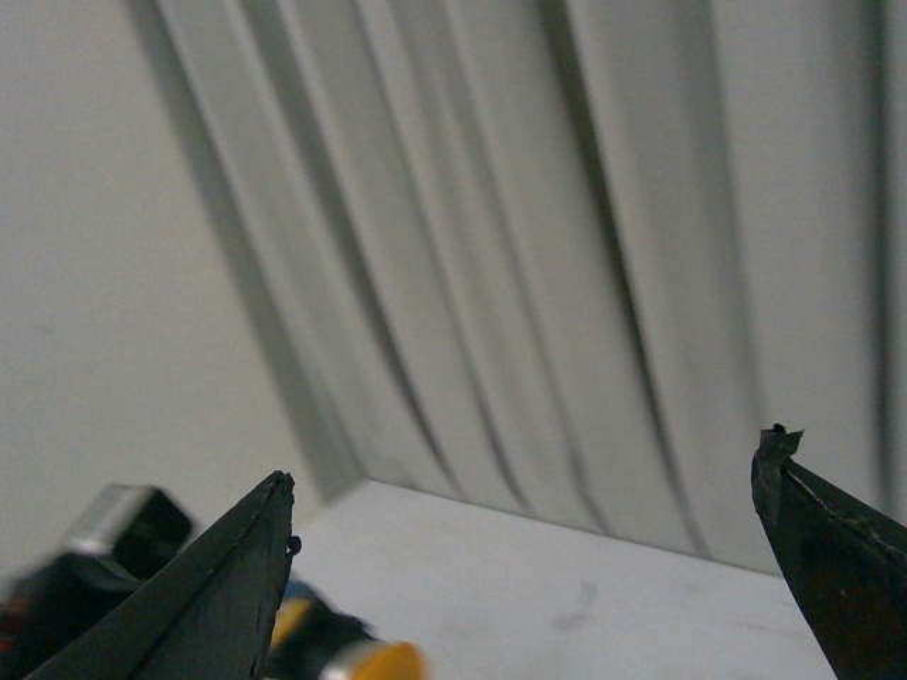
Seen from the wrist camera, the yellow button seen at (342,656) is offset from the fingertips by 45 millimeters to the left.
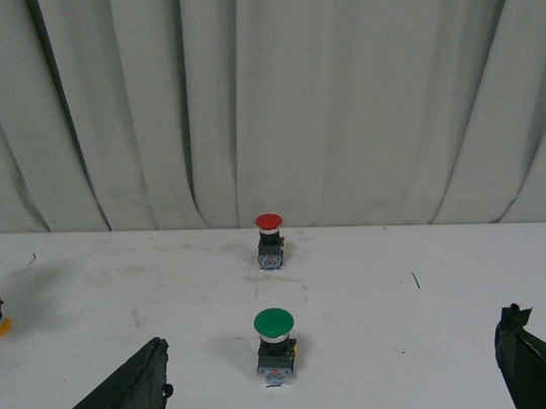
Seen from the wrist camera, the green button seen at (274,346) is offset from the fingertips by 17 millimeters to the left.
